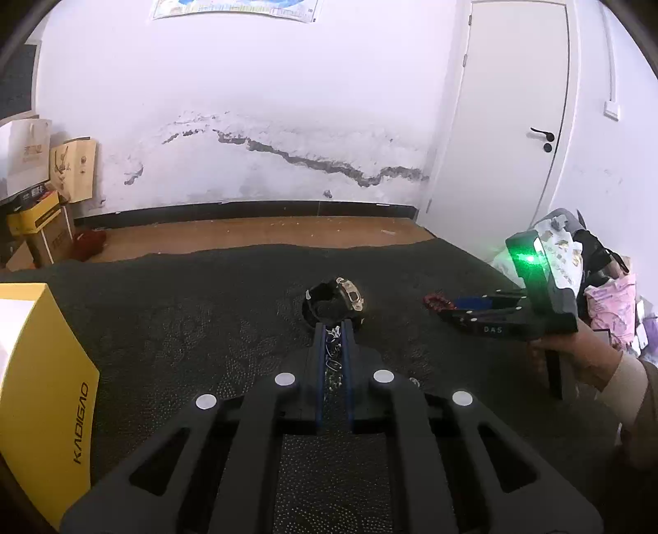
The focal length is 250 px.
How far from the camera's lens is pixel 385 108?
4.543ft

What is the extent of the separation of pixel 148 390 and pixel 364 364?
0.196 metres

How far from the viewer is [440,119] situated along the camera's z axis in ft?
4.941

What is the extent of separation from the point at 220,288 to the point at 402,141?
1.689m

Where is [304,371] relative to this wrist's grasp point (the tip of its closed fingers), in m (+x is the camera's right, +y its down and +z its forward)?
(-0.009, 0.003, -0.046)

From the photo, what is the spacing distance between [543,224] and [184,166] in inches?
69.58

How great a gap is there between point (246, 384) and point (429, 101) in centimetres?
194.7

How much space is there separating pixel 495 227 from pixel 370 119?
1025 millimetres

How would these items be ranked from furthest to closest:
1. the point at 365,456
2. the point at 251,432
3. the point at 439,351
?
the point at 439,351 > the point at 365,456 > the point at 251,432

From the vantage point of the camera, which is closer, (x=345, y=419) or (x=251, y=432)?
(x=251, y=432)

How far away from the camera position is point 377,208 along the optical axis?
1.798 m

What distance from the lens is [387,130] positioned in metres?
1.480

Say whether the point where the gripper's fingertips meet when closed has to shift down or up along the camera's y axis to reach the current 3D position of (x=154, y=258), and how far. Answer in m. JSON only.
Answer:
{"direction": "up", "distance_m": 0.047}

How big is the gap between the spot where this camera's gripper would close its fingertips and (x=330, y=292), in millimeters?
139

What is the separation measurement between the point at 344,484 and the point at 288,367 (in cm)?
13.1

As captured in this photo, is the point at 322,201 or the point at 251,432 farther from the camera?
the point at 322,201

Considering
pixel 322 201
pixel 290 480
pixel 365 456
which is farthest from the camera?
pixel 322 201

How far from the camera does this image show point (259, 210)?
148.0 centimetres

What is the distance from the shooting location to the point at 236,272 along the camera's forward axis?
1.040 ft

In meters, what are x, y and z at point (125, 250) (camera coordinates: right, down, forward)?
(-1.047, -0.083, 0.986)

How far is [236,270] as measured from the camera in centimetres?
32.0

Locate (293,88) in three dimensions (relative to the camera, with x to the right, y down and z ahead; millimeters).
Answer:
(-201, -990, 1144)

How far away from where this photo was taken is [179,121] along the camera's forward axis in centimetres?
100.1

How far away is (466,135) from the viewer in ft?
4.374

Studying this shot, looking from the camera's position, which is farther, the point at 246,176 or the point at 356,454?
the point at 246,176

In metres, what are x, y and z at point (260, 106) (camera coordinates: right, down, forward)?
(-0.376, -0.874, 1.142)

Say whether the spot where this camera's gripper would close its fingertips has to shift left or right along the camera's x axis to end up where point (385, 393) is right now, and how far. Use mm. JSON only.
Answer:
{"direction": "right", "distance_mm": 18}
